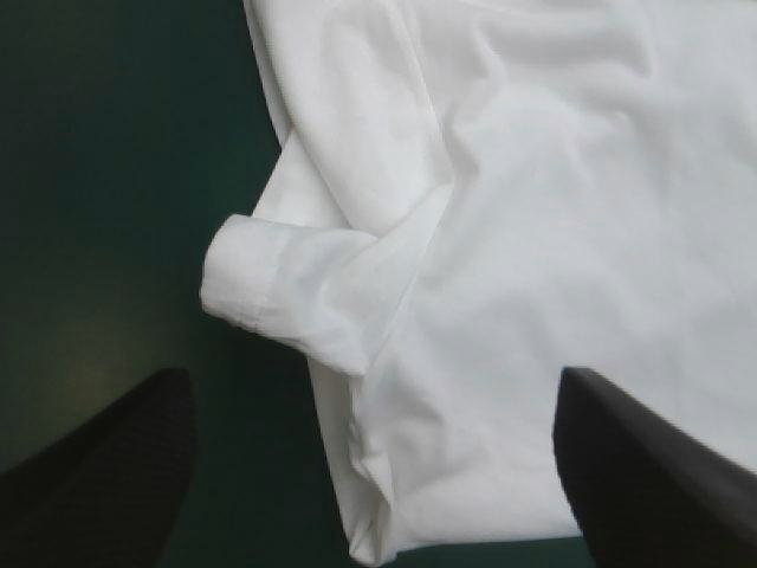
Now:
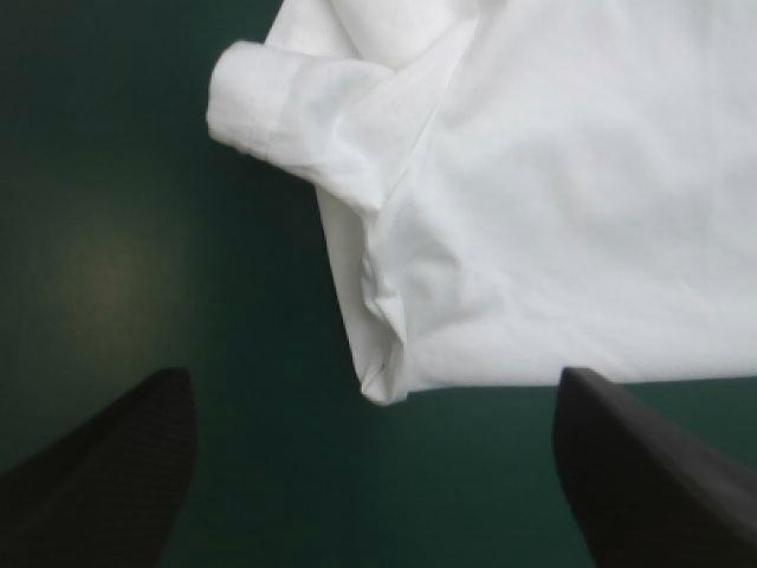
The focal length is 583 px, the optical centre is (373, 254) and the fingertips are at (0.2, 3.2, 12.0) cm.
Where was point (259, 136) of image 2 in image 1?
[250, 311]
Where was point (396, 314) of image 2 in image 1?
[383, 475]
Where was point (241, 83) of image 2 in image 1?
[233, 261]
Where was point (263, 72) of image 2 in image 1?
[253, 249]
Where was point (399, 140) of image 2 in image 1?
[382, 303]
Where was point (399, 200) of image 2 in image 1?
[383, 363]
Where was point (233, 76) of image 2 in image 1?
[225, 255]
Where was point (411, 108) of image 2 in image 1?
[393, 272]
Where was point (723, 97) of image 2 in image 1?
[685, 248]
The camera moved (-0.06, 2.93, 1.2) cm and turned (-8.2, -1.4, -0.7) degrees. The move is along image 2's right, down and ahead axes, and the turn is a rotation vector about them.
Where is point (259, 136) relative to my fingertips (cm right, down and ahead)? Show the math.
Same point in image 1: (250, 311)
Lens distortion: small
Without the rotation = (250, 311) rotated by (8.2, 1.4, 0.7) degrees = (265, 226)
Disparity in y = 226 − 136 = 90 px
Pixels from centre = 226 − 254 = -28 px
Depth = (focal length × move down − pixels from centre × move ahead) / disparity = (583 × 2.93 − (-28) × 1.2) / 90 = (1708.19 − (-33.6)) / 90 = 1741.79 / 90 = 19.4 cm
Right of the camera = (x − centre x) × depth / focal length = (259 − 373) × 19.4 / 583 = -3.8 cm
Down from the camera = (y − centre y) × depth / focal length = (136 − 254) × 19.4 / 583 = -3.9 cm
Offset = (right, down, depth) − fingertips = (-3.8, -3.9, 19.4) − (0.2, 3.2, 12.0) = (-4.0, -7.1, 7.4) cm
Between the fingers? no
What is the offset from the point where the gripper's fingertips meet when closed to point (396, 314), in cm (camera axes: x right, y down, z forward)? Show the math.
Same point in image 1: (383, 475)
Lens distortion: small
Without the rotation = (383, 475) rotated by (8.2, 1.4, 0.7) degrees = (394, 384)
Disparity in y = 384 − 314 = 70 px
Pixels from centre = 384 − 254 = 130 px
Depth = (focal length × move down − pixels from centre × move ahead) / disparity = (583 × 2.93 − 130 × 1.2) / 70 = (1708.19 − 156) / 70 = 1552.19 / 70 = 22.2 cm
Right of the camera = (x − centre x) × depth / focal length = (396 − 373) × 22.2 / 583 = 0.9 cm
Down from the camera = (y − centre y) × depth / focal length = (314 − 254) × 22.2 / 583 = 2.3 cm
Offset = (right, down, depth) − fingertips = (0.9, 2.3, 22.2) − (0.2, 3.2, 12.0) = (0.7, -0.9, 10.2) cm
Between the fingers? no
